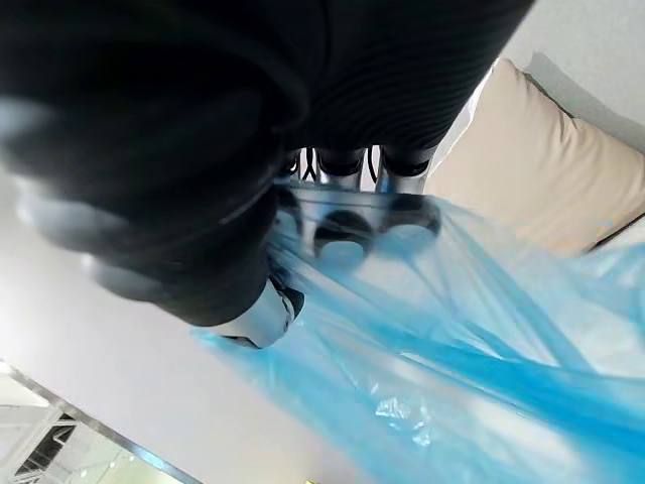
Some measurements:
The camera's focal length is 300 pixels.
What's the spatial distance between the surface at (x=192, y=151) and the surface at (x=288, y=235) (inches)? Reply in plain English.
2.8 inches or so.
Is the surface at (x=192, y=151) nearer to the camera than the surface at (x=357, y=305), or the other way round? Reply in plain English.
The surface at (x=192, y=151) is the nearer one.
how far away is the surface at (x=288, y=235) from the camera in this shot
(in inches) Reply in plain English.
About 4.5 inches.
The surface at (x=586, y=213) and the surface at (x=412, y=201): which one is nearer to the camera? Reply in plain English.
I'd say the surface at (x=412, y=201).
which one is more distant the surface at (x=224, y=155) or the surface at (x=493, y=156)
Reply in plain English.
I'd go with the surface at (x=493, y=156).
